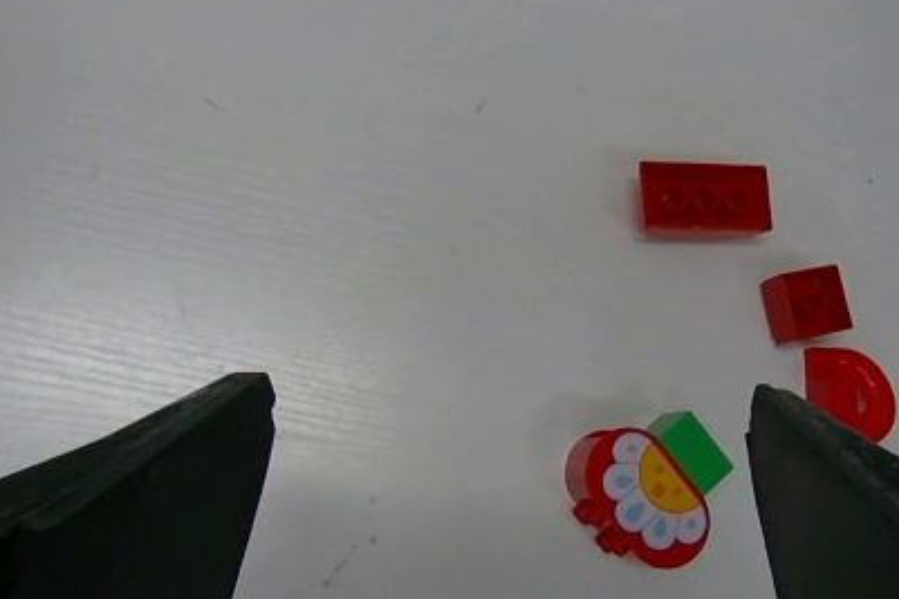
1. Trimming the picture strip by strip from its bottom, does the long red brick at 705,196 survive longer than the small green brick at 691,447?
Yes
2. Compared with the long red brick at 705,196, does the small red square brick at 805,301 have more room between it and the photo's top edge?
Yes
